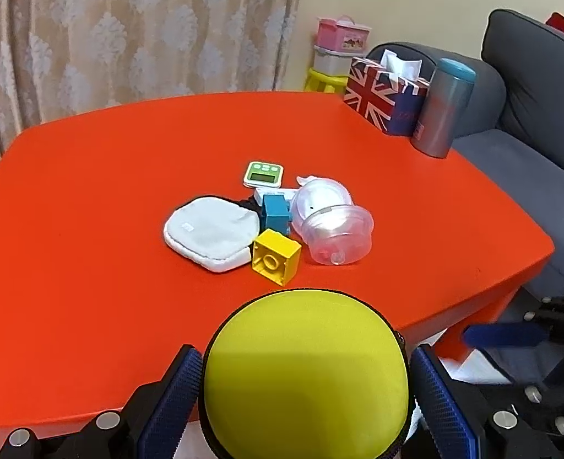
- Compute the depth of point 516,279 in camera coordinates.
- approximately 324 mm
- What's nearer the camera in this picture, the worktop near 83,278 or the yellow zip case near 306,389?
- the yellow zip case
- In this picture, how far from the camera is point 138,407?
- approximately 77 mm
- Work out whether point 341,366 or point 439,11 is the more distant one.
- point 439,11
